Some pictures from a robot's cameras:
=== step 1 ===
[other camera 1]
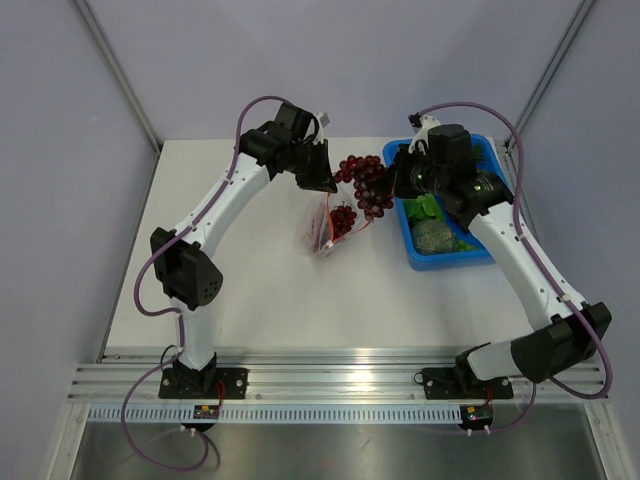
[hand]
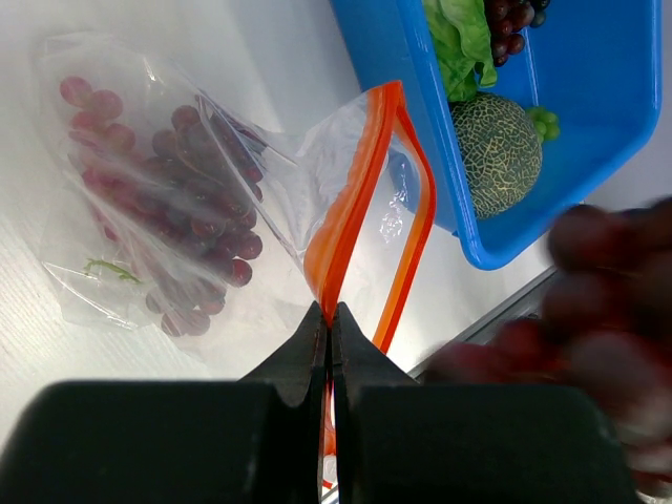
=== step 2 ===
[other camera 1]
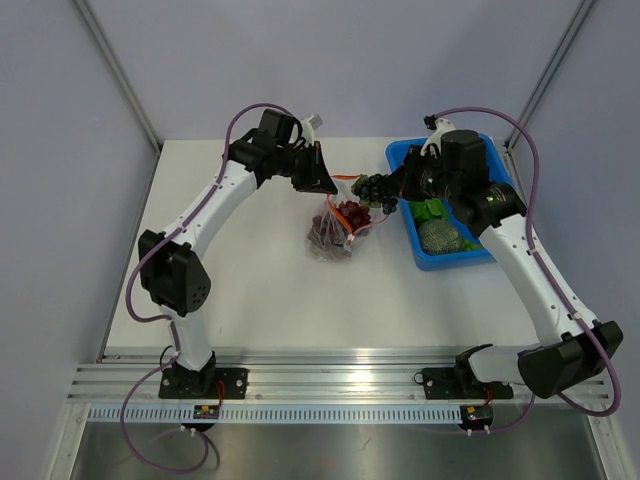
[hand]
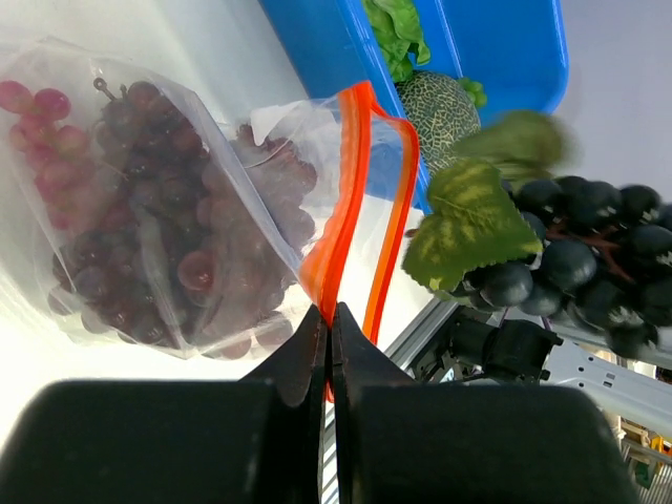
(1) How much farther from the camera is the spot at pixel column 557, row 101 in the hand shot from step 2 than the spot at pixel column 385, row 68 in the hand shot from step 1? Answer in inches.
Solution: 6.9 inches
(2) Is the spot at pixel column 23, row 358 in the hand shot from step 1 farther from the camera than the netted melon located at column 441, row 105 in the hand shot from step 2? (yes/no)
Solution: no
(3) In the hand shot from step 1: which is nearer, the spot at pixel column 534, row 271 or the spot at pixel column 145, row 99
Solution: the spot at pixel column 145, row 99
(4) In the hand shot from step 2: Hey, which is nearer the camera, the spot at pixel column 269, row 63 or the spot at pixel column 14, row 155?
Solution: the spot at pixel column 14, row 155
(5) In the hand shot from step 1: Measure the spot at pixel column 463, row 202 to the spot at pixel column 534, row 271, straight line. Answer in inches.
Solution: about 14.3 inches
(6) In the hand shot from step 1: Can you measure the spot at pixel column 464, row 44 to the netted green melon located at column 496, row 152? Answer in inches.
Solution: about 3.5 inches
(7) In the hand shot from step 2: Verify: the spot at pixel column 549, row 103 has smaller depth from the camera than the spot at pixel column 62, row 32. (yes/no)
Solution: no
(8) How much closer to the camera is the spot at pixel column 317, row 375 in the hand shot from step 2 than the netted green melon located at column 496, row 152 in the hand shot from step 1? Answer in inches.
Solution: 10.1 inches
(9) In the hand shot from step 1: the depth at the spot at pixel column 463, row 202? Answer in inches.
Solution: about 12.6 inches
